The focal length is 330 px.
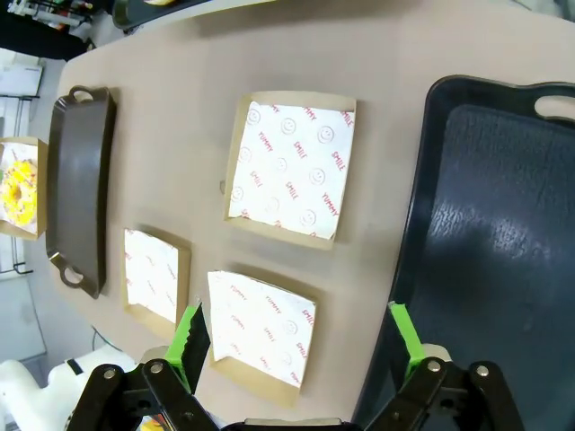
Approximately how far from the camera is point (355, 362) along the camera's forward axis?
0.332 m

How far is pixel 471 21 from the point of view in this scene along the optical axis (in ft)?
0.791

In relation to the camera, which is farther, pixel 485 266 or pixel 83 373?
pixel 83 373

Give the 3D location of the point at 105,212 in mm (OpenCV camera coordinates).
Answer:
(-329, -19, 523)

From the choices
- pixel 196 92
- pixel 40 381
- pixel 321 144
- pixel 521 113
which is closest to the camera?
pixel 521 113

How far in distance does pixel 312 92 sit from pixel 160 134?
24.1cm

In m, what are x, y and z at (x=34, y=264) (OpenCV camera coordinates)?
(-2.925, 0.481, 2.926)

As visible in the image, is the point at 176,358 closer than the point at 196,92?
Yes

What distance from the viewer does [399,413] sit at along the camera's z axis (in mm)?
70

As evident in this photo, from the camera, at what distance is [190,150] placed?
1.355 feet

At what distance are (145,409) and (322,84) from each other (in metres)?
0.323

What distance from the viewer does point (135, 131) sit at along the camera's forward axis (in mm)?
466

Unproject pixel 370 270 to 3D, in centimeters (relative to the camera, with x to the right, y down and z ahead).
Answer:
(8.2, 4.8, 31.8)

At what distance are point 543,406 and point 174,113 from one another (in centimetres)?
58.9

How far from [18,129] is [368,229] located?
4376 mm

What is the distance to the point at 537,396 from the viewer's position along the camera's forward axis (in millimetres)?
233

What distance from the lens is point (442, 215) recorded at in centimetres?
27.6

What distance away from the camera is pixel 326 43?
12.36 inches

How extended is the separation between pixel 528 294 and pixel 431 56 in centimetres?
24.5

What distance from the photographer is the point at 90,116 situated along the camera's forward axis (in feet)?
1.753

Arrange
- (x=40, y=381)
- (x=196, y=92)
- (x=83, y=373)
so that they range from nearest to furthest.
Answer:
(x=196, y=92) → (x=83, y=373) → (x=40, y=381)

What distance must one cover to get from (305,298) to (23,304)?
175.71 inches

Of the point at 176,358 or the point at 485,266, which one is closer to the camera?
the point at 176,358
